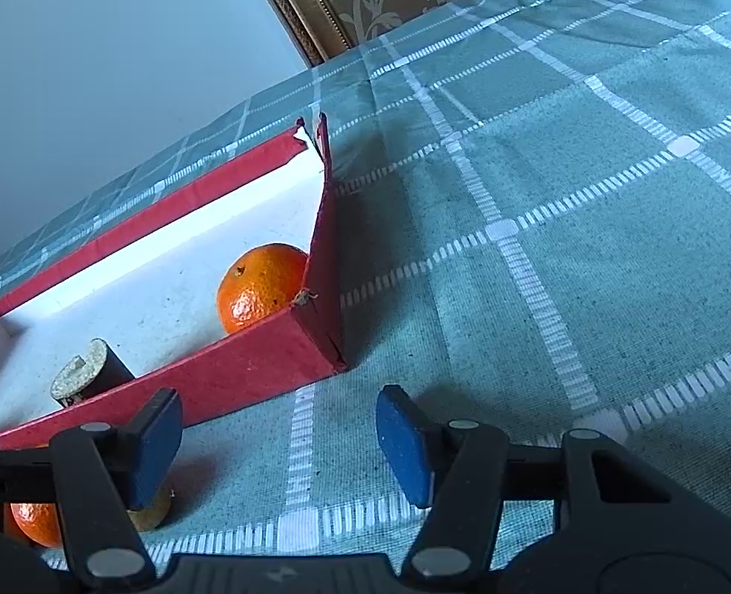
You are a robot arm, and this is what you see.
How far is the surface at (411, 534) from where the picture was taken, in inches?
around 5.3 in
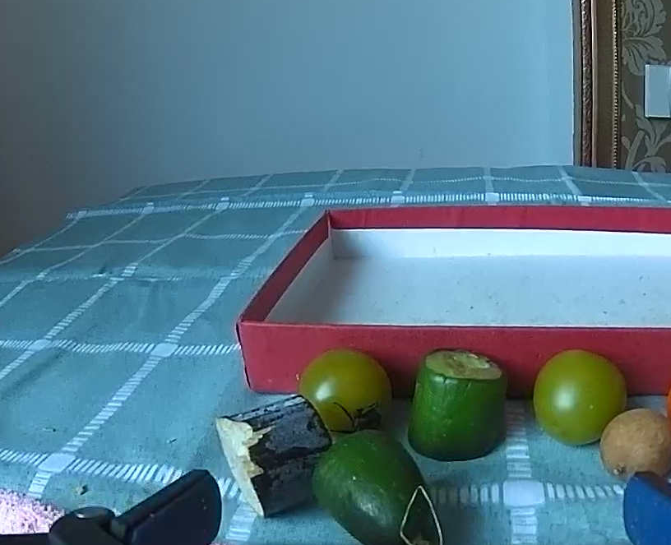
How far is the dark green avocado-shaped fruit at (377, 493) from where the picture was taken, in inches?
around 6.3 in
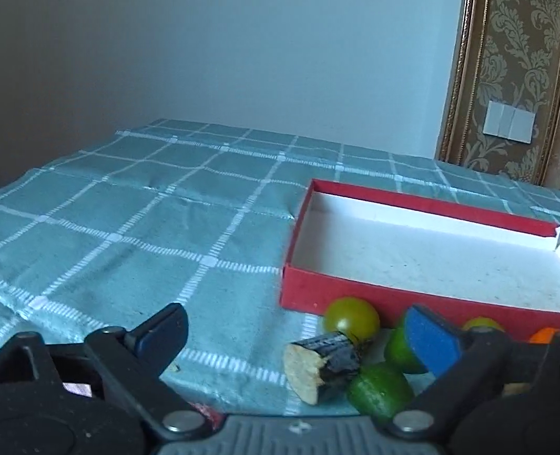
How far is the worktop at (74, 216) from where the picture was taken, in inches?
around 13.2 in
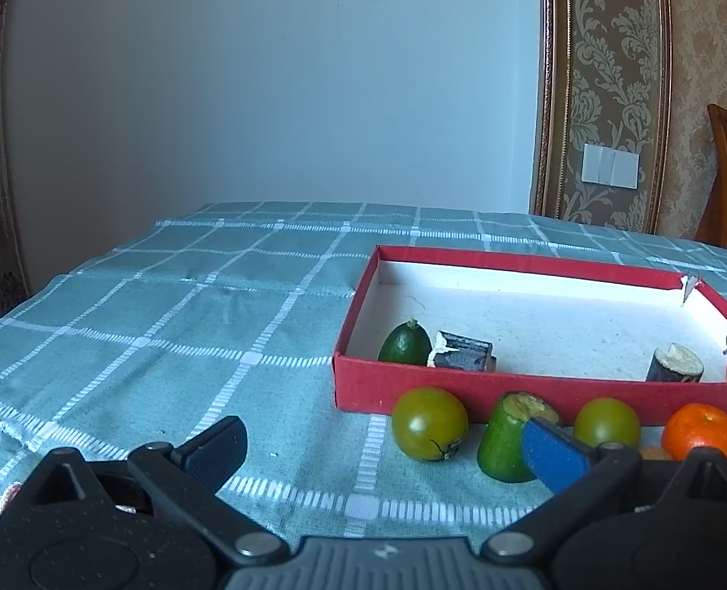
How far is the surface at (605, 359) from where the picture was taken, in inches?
around 10.2 in
